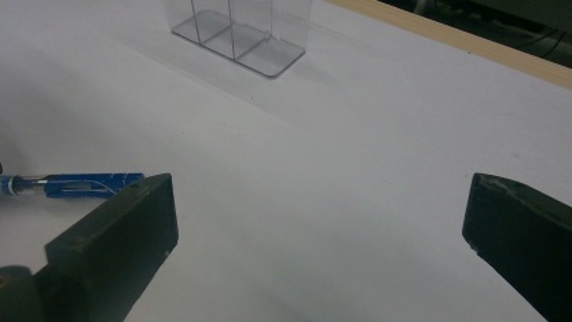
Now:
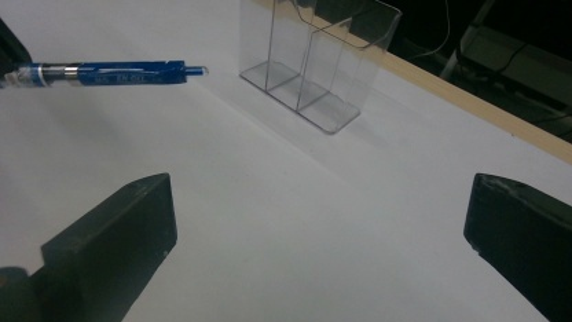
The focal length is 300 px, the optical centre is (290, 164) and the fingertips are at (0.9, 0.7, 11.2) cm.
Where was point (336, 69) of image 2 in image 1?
[271, 9]
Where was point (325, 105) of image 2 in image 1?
[265, 49]
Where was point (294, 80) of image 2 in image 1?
[230, 28]
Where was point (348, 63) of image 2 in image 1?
out of view
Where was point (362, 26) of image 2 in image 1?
out of view
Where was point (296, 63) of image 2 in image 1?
[224, 7]
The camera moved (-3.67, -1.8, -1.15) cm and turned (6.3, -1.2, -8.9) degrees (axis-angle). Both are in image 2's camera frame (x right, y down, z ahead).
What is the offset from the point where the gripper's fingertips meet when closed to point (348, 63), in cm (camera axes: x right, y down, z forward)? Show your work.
In image 1: out of view, so can't triangulate
Depth ≈ 22.5 cm
Right of the camera = (x − centre x) × depth ÷ focal length = (348 − 290) × 22.5 ÷ 300 = 4.3 cm
Down from the camera = (y − centre y) × depth ÷ focal length = (63 − 164) × 22.5 ÷ 300 = -7.6 cm
Offset = (right, down, depth) − fingertips = (4.3, -7.6, 22.5) − (0.9, 0.7, 11.2) = (3.4, -8.3, 11.3) cm
Between the fingers? no
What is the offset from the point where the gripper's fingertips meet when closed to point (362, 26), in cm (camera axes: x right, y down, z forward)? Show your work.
In image 1: out of view, so can't triangulate
Depth ≈ 25.8 cm
Right of the camera = (x − centre x) × depth ÷ focal length = (362 − 290) × 25.8 ÷ 300 = 6.2 cm
Down from the camera = (y − centre y) × depth ÷ focal length = (26 − 164) × 25.8 ÷ 300 = -11.9 cm
Offset = (right, down, depth) − fingertips = (6.2, -11.9, 25.8) − (0.9, 0.7, 11.2) = (5.3, -12.6, 14.6) cm
Between the fingers? no
